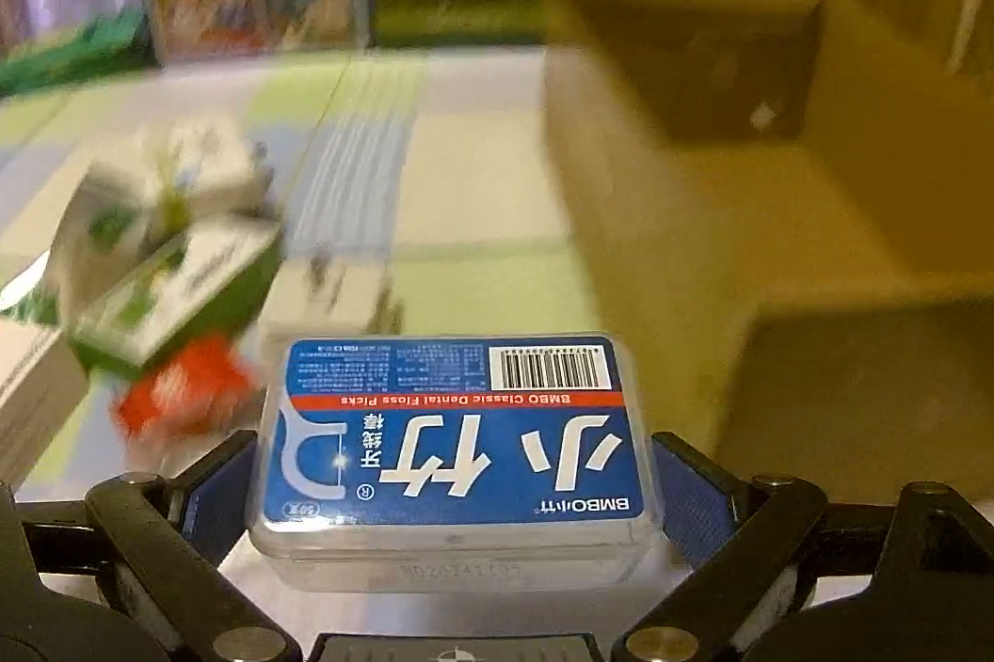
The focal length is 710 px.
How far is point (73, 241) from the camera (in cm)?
34.5
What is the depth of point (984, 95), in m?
0.281
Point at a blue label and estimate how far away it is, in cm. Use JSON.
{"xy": [386, 431], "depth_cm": 12.9}
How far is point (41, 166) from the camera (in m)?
0.515
